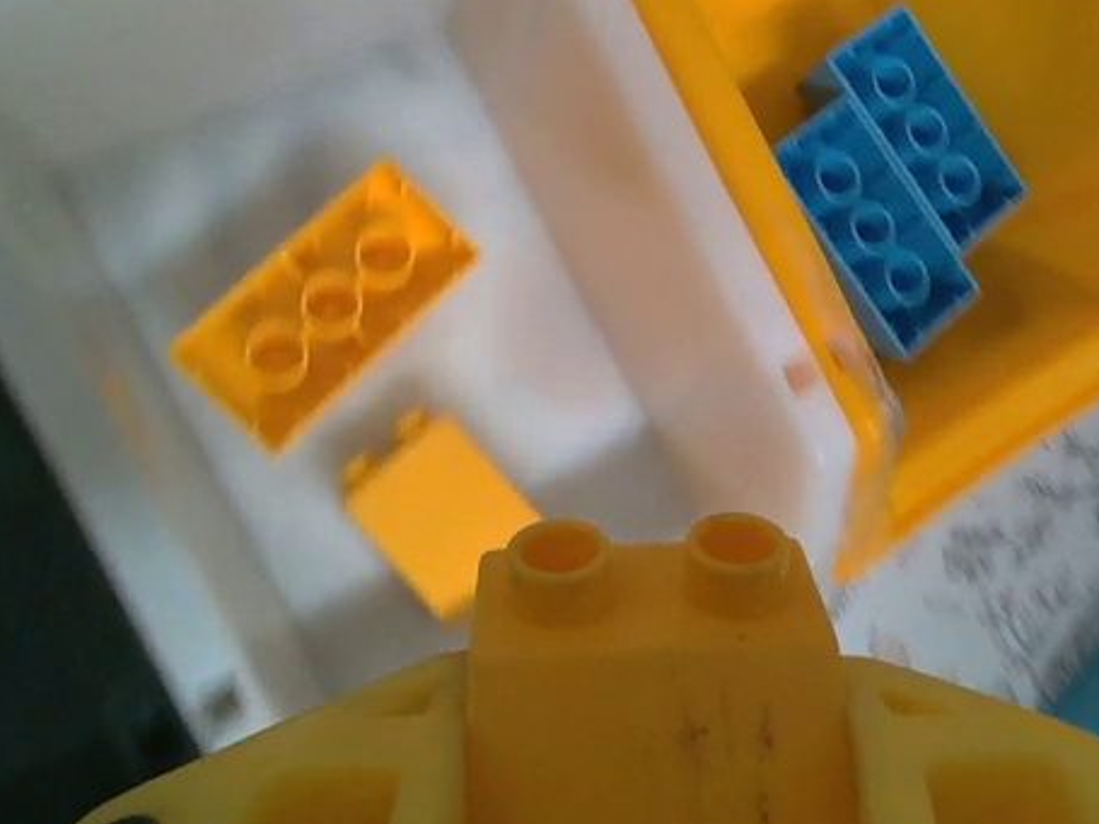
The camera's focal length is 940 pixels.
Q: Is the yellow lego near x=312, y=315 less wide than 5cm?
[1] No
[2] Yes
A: [2] Yes
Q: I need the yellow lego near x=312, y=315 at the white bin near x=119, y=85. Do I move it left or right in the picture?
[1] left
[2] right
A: [1] left
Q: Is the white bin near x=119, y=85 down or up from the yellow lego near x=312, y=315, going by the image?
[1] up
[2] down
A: [1] up
